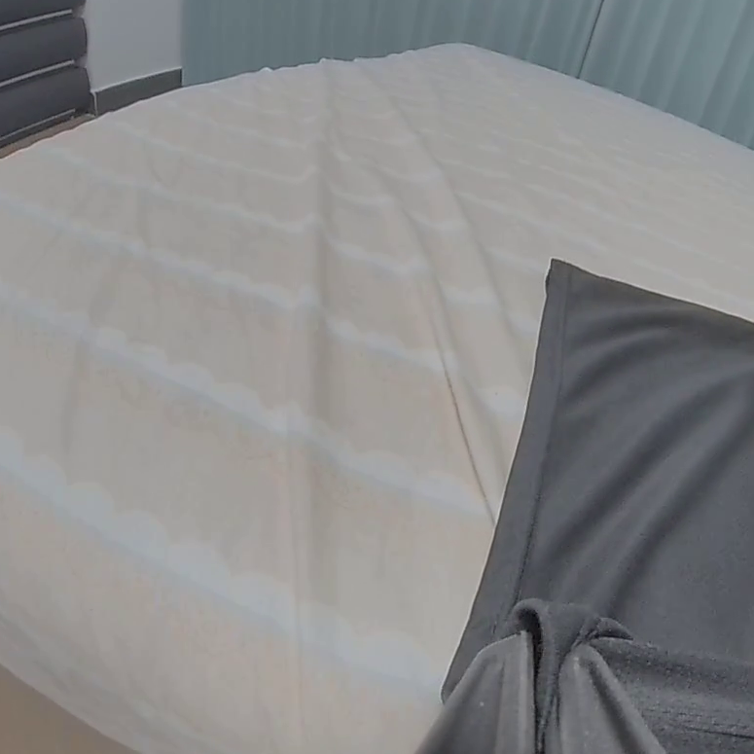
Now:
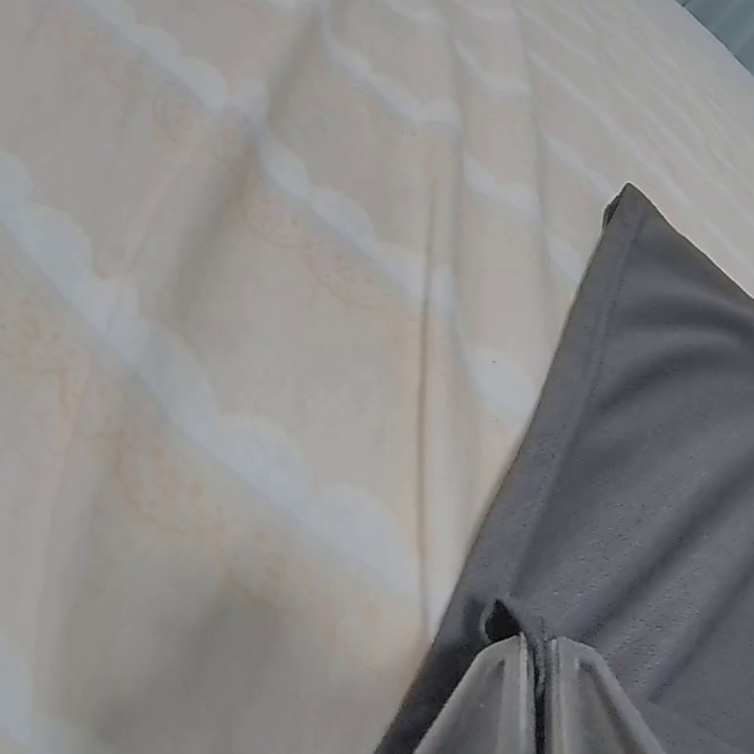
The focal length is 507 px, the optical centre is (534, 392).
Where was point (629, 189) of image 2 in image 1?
[555, 262]
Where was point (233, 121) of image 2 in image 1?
[303, 311]
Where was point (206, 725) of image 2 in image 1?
[391, 592]
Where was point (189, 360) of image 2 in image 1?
[334, 432]
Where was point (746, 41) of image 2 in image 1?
[645, 77]
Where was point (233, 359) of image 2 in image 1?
[355, 427]
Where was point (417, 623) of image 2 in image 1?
[485, 529]
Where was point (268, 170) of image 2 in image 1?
[334, 332]
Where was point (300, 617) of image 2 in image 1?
[426, 533]
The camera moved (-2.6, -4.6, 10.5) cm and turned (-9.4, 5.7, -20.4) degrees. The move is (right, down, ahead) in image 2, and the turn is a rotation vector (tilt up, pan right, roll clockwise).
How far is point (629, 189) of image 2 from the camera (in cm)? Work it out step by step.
In image 1: (555, 262)
Lens distortion: too large to triangulate
Depth ~ 25.0 cm
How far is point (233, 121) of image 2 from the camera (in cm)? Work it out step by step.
In image 1: (303, 311)
Lens distortion: too large to triangulate
Depth ~ 13.8 cm
